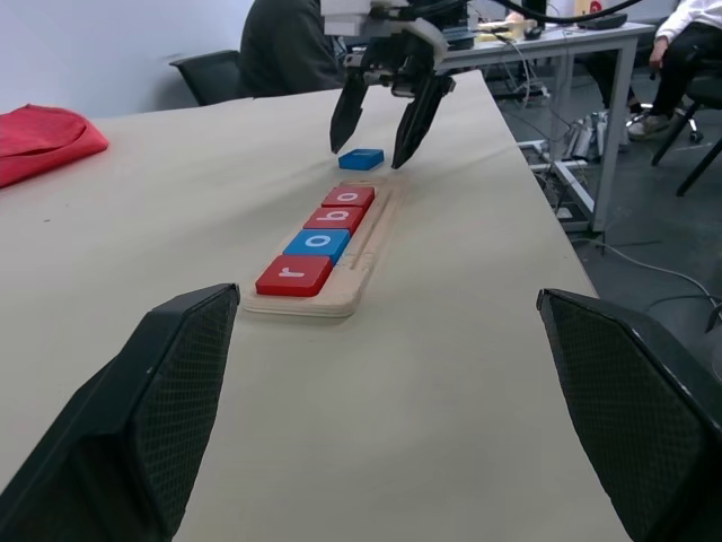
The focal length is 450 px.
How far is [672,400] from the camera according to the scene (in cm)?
6.1

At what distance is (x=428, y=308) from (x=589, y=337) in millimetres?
119

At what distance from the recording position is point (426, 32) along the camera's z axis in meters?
0.31

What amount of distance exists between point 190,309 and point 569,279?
0.18m

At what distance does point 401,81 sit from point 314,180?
10.1 cm

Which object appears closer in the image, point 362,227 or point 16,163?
point 362,227

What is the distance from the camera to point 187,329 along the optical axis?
0.07 metres

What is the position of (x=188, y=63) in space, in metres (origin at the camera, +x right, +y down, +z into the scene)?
(-0.379, -0.462, 0.968)

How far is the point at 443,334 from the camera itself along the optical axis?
0.595 feet

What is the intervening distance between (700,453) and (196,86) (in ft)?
3.57

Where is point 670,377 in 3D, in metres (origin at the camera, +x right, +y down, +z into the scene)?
(0.044, 0.015, 0.062)

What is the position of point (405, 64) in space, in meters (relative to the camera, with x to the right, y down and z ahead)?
(0.033, -0.154, 0.324)

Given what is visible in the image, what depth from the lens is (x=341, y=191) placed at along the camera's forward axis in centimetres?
30.9

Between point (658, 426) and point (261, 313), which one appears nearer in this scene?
point (658, 426)

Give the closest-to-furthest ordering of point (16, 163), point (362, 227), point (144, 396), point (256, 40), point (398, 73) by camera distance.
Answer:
1. point (144, 396)
2. point (362, 227)
3. point (398, 73)
4. point (16, 163)
5. point (256, 40)

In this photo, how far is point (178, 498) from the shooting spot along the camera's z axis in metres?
0.07

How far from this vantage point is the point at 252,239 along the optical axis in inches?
11.33

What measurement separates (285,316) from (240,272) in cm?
5.9

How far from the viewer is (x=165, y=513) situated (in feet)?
0.21

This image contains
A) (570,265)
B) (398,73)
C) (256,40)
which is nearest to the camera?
(570,265)

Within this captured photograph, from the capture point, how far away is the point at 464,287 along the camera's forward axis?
0.21 metres

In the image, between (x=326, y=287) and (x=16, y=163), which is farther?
(x=16, y=163)

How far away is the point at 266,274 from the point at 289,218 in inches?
3.93
